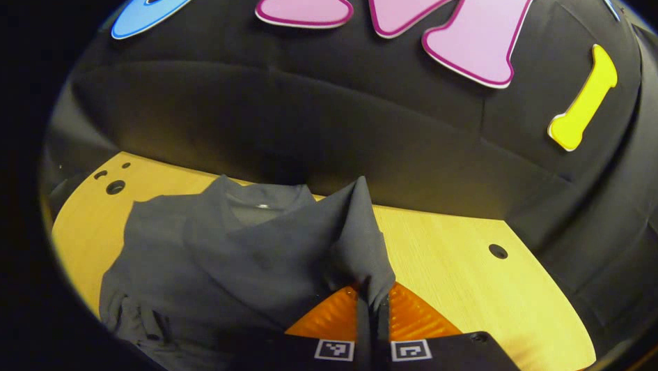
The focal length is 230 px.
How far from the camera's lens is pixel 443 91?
0.23 metres

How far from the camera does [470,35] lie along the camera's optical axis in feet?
0.55

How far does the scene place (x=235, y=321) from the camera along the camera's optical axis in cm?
17.9

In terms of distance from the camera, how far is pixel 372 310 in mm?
102

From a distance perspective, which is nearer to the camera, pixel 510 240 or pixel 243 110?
pixel 243 110

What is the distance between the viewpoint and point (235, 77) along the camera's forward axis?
25.0cm

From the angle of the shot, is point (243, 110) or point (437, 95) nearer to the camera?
point (437, 95)

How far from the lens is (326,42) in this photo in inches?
8.34

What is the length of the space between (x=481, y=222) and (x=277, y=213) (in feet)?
1.46

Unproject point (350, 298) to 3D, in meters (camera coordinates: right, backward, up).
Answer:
(0.010, -0.116, -0.075)

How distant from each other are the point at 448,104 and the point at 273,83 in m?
0.23

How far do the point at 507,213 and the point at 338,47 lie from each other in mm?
552

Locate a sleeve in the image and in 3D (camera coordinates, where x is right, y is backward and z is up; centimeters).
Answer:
(354, 233), at (1.6, -14.1, -3.6)

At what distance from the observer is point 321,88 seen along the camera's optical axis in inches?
10.24

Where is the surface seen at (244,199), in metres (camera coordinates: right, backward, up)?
(-0.148, -0.367, -0.027)

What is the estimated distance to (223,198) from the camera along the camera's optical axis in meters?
0.34

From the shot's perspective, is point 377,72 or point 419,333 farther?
point 377,72

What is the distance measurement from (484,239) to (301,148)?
0.41m
